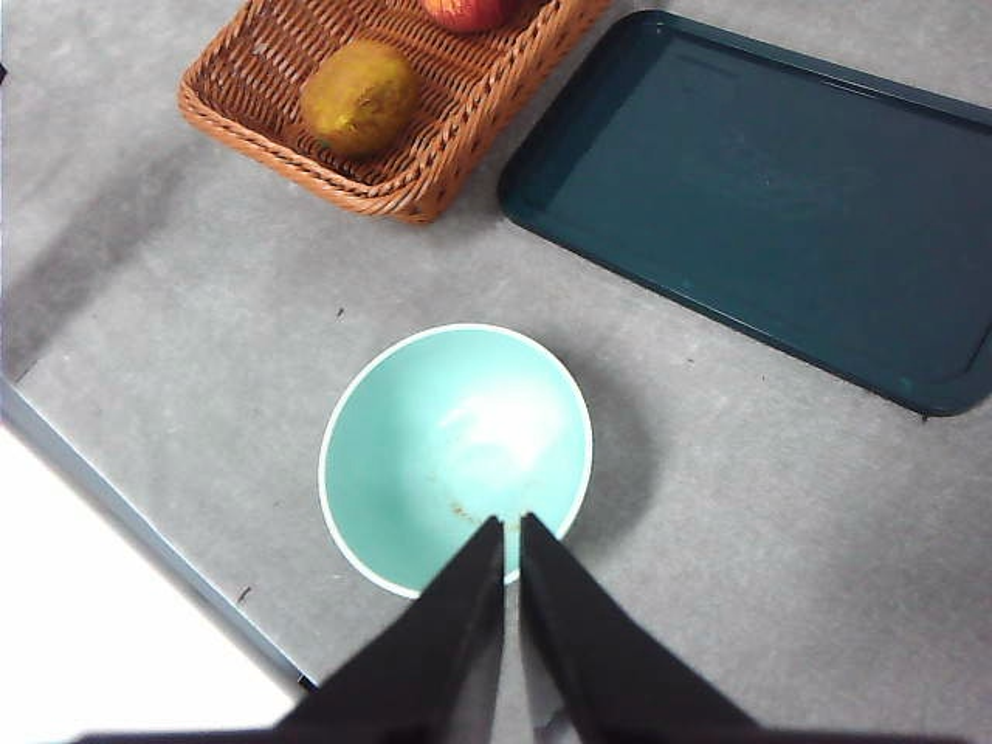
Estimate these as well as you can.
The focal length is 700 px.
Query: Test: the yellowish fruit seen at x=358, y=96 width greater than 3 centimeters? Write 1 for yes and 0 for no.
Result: 1
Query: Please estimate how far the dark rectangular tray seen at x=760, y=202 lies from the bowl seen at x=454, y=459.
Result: 20.6 centimeters
